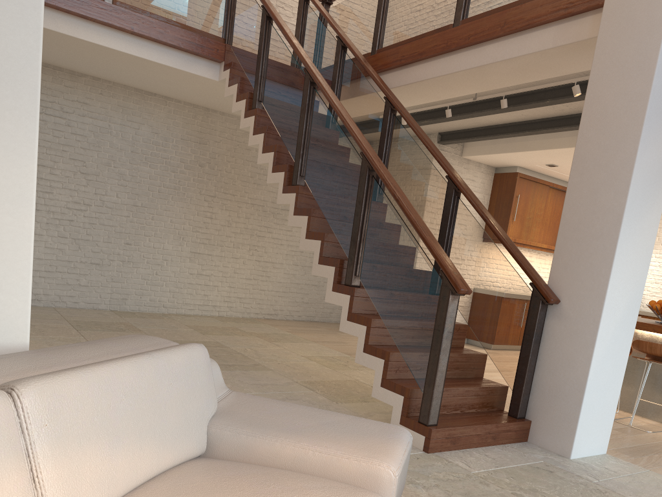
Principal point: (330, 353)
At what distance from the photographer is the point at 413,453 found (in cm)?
350

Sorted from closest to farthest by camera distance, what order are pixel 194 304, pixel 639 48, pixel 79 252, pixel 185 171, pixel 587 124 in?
pixel 639 48
pixel 587 124
pixel 79 252
pixel 185 171
pixel 194 304

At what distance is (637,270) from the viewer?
3.76 m

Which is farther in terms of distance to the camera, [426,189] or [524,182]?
[524,182]

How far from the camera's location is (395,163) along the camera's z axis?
526cm

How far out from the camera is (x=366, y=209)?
414 cm

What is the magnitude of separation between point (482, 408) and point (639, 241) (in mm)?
1519

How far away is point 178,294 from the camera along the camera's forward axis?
26.4 ft

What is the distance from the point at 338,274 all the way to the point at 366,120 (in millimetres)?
2147

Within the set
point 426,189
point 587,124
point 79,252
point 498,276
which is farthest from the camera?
point 79,252

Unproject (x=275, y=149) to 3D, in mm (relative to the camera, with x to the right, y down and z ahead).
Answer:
(-518, -1894, 5225)

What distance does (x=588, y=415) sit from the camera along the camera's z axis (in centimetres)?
383

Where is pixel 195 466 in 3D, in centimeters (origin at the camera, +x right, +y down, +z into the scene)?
(-44, 37, 184)

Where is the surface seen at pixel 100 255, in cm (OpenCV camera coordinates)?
(-301, -128, 737)

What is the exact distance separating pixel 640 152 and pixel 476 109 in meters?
3.27

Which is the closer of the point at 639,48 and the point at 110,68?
the point at 639,48

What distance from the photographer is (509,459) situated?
3.63 m

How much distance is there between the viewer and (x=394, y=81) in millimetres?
5687

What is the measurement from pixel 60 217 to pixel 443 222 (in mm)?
4930

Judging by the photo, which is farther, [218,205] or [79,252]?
[218,205]

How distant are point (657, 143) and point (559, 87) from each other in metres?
2.28

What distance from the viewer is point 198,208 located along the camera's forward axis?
313 inches

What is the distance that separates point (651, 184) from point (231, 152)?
19.3 feet
